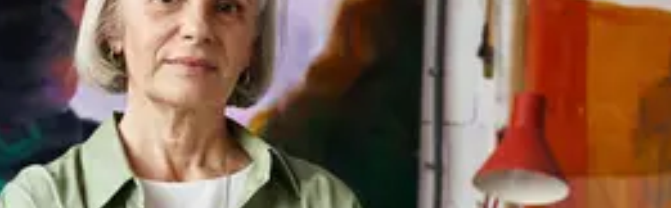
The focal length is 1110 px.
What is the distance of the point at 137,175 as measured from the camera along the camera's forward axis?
3.20ft

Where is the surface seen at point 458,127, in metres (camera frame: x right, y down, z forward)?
(0.19, 0.04, 1.73)

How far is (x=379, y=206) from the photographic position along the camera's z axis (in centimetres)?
167

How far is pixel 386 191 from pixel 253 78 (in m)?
0.66

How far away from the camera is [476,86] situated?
5.70 ft

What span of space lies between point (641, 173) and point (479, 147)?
0.97 feet

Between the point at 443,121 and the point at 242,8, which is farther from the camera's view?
the point at 443,121

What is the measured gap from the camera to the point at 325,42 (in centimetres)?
164

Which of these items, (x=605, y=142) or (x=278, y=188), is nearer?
(x=278, y=188)

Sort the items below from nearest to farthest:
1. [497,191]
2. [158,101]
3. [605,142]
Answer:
[158,101] → [497,191] → [605,142]

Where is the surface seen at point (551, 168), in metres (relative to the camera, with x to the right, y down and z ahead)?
(0.28, 0.08, 1.43)

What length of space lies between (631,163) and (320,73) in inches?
22.1

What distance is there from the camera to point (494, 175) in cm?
151

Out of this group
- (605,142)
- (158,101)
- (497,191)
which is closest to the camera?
(158,101)

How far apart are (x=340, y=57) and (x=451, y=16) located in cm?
20

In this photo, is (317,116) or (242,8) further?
(317,116)

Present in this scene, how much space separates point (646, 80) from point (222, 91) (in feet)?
3.48

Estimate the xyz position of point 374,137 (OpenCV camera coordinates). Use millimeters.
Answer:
(58, 50, 1661)

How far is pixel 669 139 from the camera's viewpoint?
1.84 m

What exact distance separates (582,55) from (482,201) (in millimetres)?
287

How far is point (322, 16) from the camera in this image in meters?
1.64

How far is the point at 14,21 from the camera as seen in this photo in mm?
1513

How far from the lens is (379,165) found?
166 centimetres
